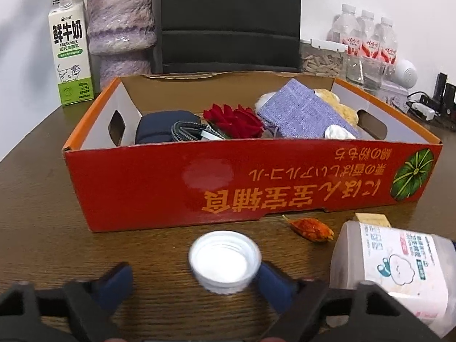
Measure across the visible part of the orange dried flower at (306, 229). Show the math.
Real span ~ 1.7 cm
Edge pixels: (302, 237), (313, 217)
Apparent span = sqrt((313 - 302)**2 + (237 - 217)**2) = 23 px
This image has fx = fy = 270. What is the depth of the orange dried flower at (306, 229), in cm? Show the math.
Depth = focal length * real span / apparent span = 270 * 1.7 / 23 = 20.0 cm
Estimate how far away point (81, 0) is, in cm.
39.0
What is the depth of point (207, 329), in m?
0.138
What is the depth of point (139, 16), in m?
0.394
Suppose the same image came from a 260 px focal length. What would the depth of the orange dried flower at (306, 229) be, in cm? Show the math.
Depth = focal length * real span / apparent span = 260 * 1.7 / 23 = 19.2 cm
